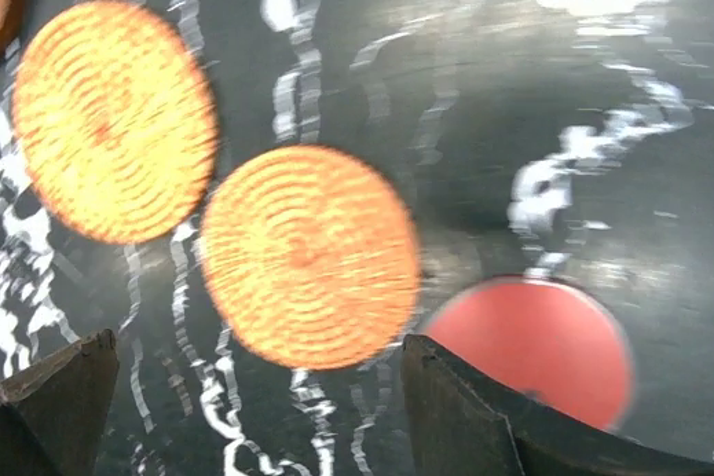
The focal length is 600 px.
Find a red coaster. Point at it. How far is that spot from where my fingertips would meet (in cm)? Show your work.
Where the fingertips would meet: at (253, 346), depth: about 14.9 cm
Red coaster: at (533, 332), depth: about 23.6 cm
Ahead = object depth - fingertip depth = 23.6 - 14.9 = 8.7 cm
Right of the fingertips: about 10.7 cm
Down from the fingertips: about 0.5 cm
Total distance = sqrt(ahead^2 + right^2 + down^2) = sqrt(8.7^2 + 10.7^2 + 0.5^2) = 13.8 cm
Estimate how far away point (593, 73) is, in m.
0.20
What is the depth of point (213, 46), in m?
0.25
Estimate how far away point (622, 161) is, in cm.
20.8
